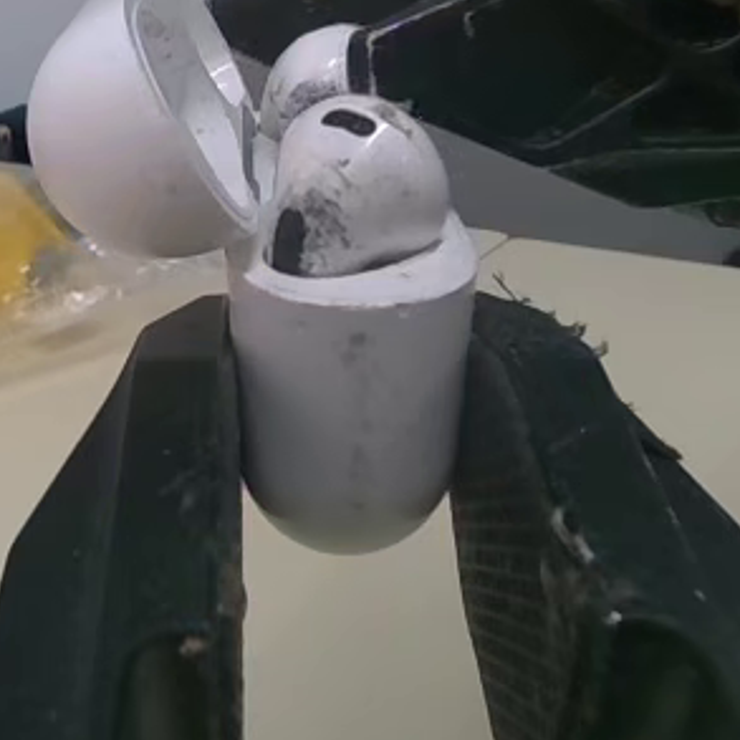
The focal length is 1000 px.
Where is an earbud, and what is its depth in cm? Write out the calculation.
Position in the image: (362, 183)
Edge pixels: (357, 97), (357, 271)
Size in pixels = 271 - 97 = 174 px
Physical size ≈ 1.3 cm
Depth = focal length × physical size / size in pixels = 1000 × 1.3 / 174 = 7.5 cm
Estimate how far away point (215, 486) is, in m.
0.07
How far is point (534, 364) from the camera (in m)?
0.07
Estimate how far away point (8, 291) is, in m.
0.53
